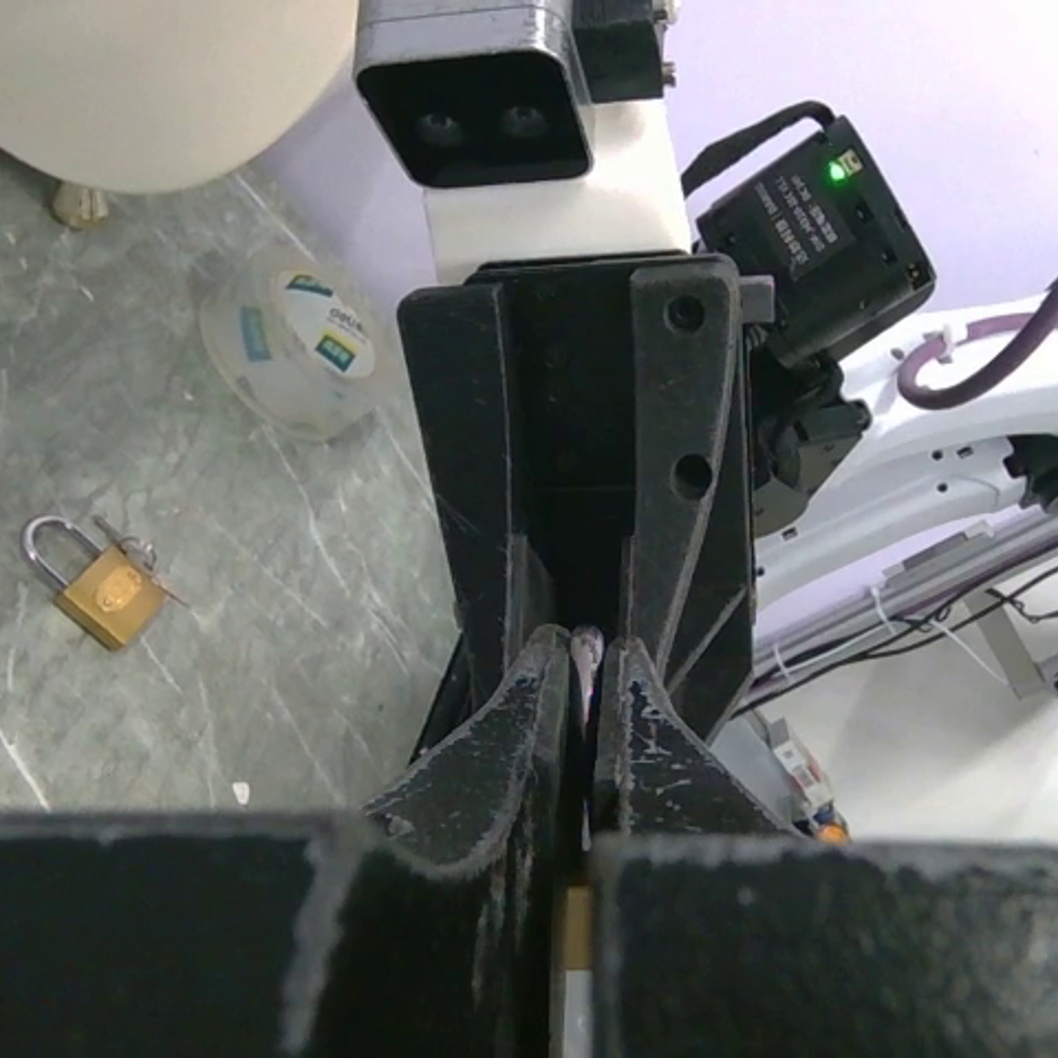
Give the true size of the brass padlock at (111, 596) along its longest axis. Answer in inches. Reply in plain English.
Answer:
around 2.5in
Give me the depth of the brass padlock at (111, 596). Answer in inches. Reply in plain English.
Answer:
Roughly 15.1in from the viewpoint.
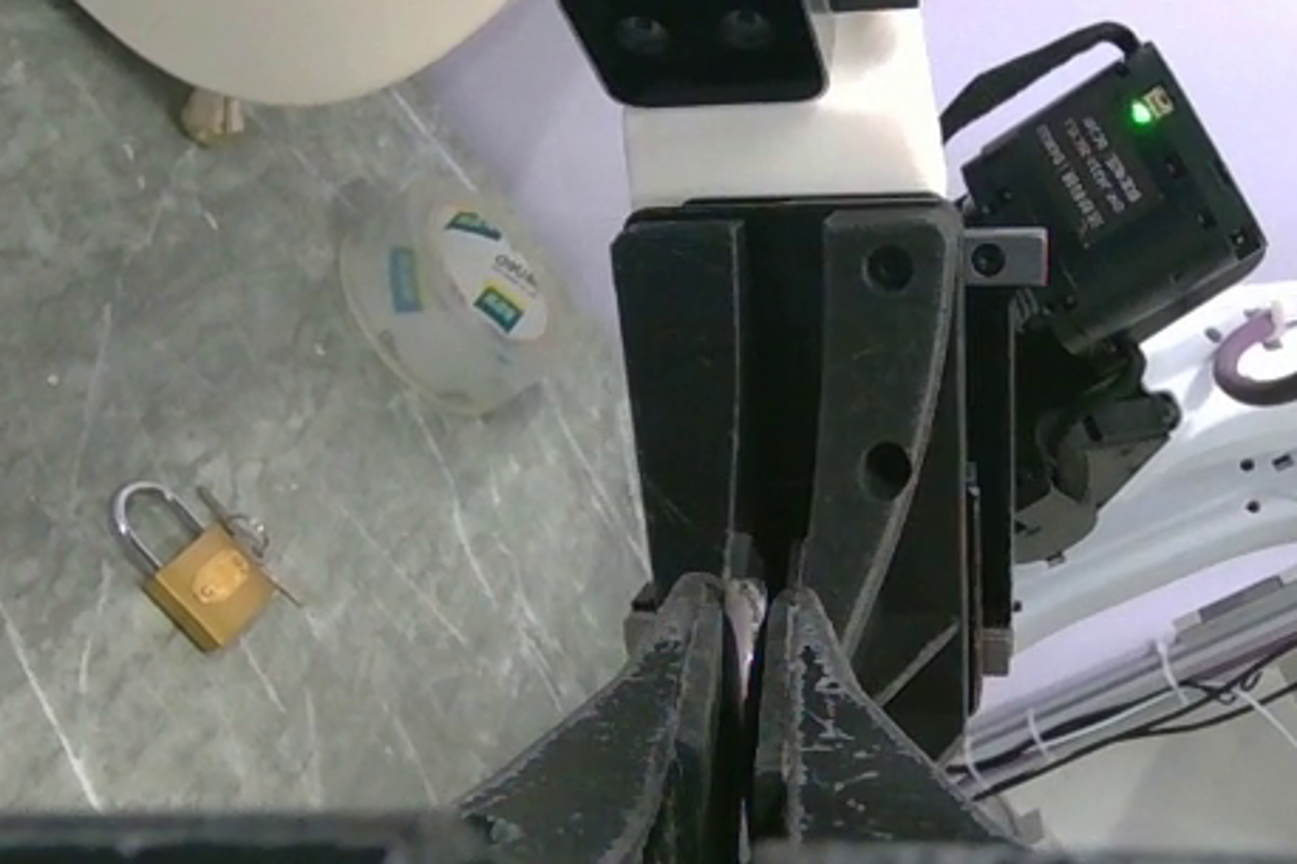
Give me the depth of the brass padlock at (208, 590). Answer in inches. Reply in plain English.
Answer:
Roughly 15.6in from the viewpoint.
